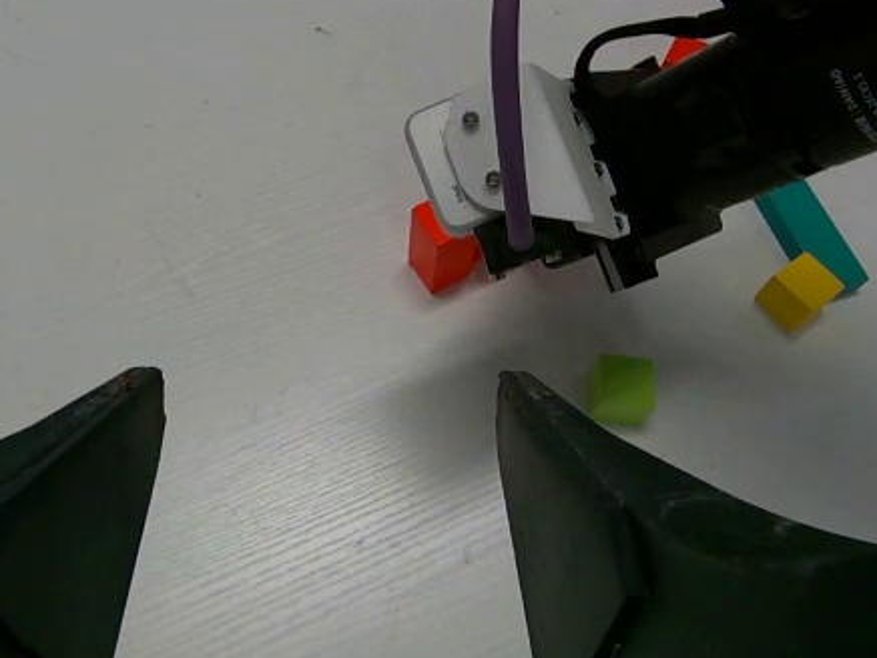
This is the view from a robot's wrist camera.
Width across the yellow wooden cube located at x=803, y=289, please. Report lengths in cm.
roughly 3.5 centimetres
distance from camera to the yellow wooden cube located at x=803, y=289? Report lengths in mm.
roughly 389 millimetres
